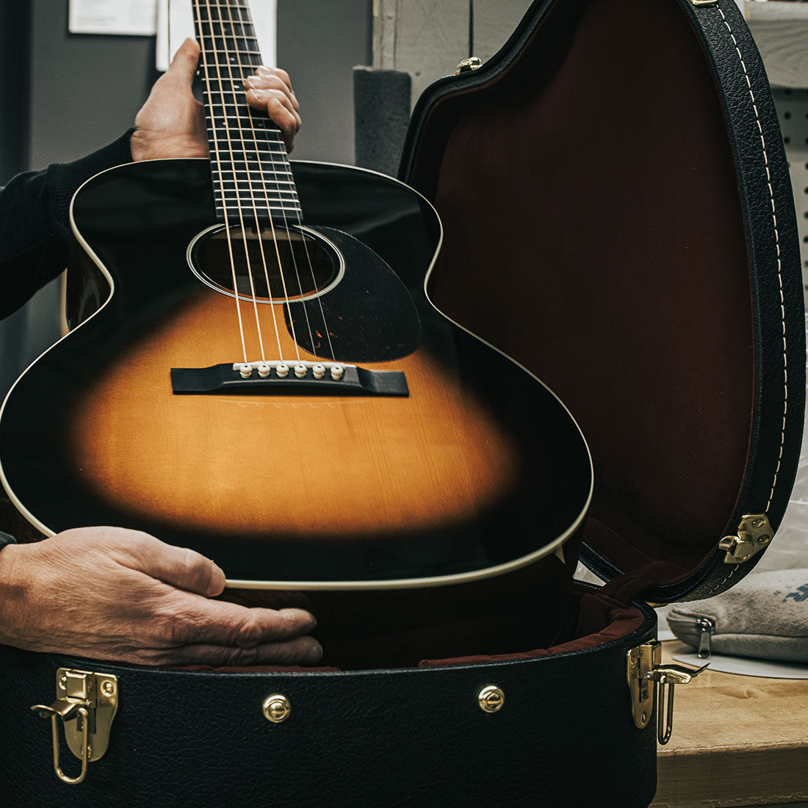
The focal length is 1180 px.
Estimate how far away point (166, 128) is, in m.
1.140
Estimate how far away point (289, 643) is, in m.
0.657
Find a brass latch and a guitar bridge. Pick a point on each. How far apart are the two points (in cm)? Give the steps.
Brass latch: at (81, 716), depth: about 63.4 cm
Guitar bridge: at (288, 379), depth: about 77.7 cm
Offset across the image: about 20.8 cm
Depth offset = 77.7 - 63.4 = 14.3 cm
Total distance = sqrt(offset across the image^2 + depth offset^2) = sqrt(20.8^2 + 14.3^2) = 25.2 cm
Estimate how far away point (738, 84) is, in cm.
75.4
